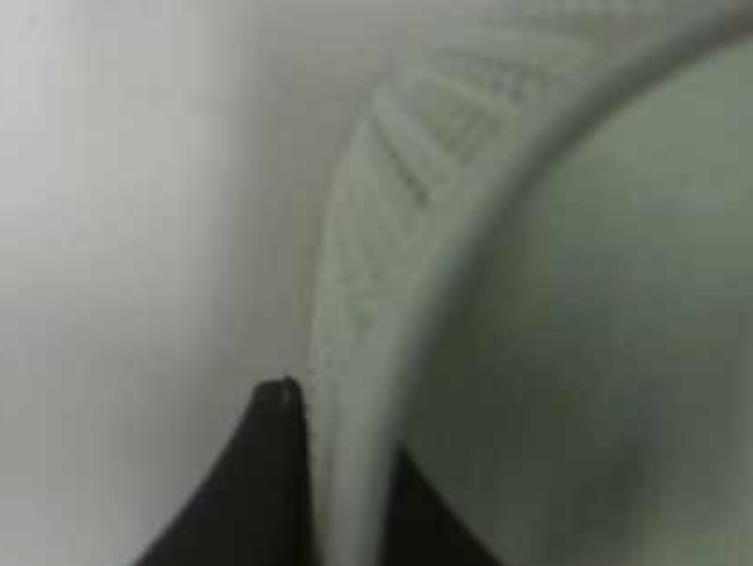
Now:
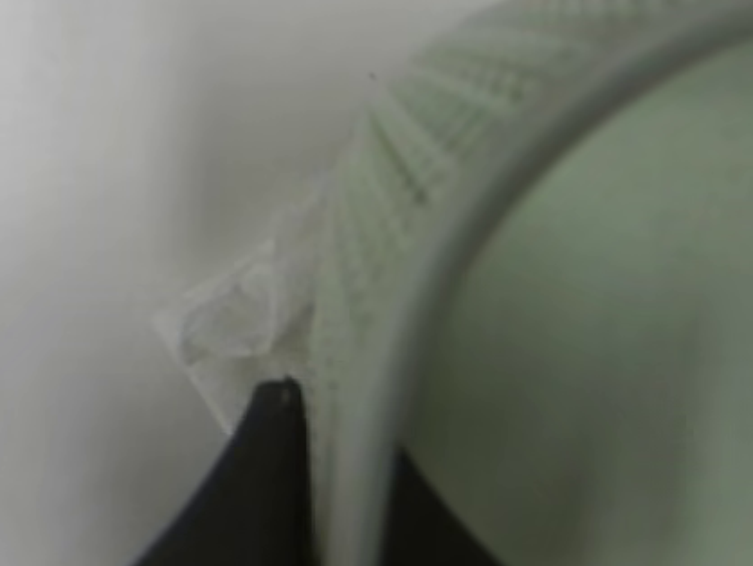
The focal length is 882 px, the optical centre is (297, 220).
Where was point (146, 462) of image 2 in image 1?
out of view
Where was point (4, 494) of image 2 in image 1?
out of view
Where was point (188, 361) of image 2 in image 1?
out of view
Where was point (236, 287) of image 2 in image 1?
out of view
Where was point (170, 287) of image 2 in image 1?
out of view
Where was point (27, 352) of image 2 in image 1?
out of view
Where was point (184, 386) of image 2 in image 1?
out of view
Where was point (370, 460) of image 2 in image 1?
on the gripper
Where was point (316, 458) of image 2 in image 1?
on the gripper
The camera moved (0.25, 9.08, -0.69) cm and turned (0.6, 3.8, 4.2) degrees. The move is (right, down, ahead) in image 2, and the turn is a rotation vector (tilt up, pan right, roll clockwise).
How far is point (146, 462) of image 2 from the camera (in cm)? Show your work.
Match in image 1: out of view, so can't triangulate
Depth by eye ~ 19.6 cm
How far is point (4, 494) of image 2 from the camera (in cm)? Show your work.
Match in image 1: out of view, so can't triangulate
Depth by eye ~ 19.4 cm
